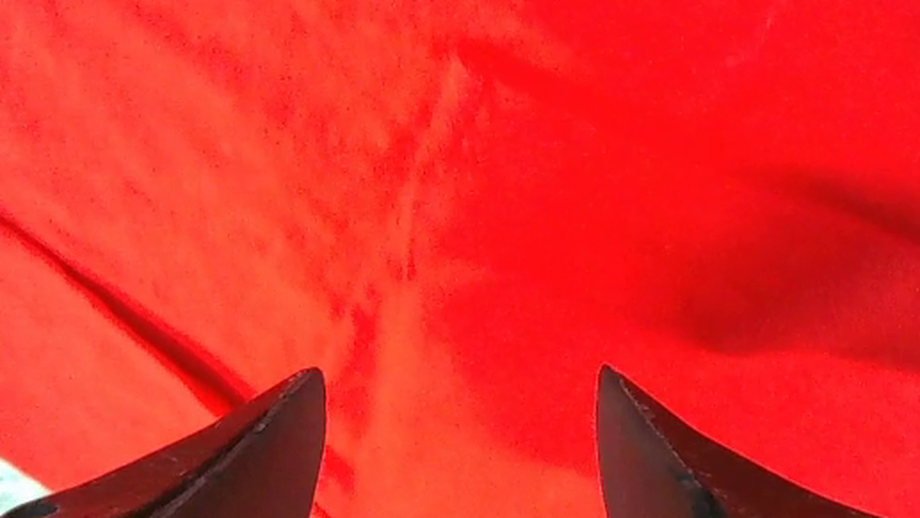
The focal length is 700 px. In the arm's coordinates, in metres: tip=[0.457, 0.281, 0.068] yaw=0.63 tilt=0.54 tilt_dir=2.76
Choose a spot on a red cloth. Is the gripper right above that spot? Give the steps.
Red cloth: at (458, 143)
Going straight down, the gripper lands at: (513, 305)
Offset right in the image ≈ -0.016 m
Offset up in the image ≈ 0.041 m
Image right, in the arm's axes = (cos(yaw), sin(yaw)) = (cos(0.63), sin(0.63)) = (0.808, 0.589)
Image up, in the arm's axes = (-sin(yaw), cos(yaw)) = (-0.589, 0.808)
Move = offset right · image right + offset up · image up = -0.016 · (0.808, 0.589) + 0.041 · (-0.589, 0.808) = (-0.037, 0.024) m
Target = tip + move = (0.457, 0.281) + (-0.037, 0.024) = (0.420, 0.305) m
Distance to move = √((-0.037)² + 0.024²) = 0.044 m
Lined up (within 0.02 m)? 0.044 ≥ 0.02, so no
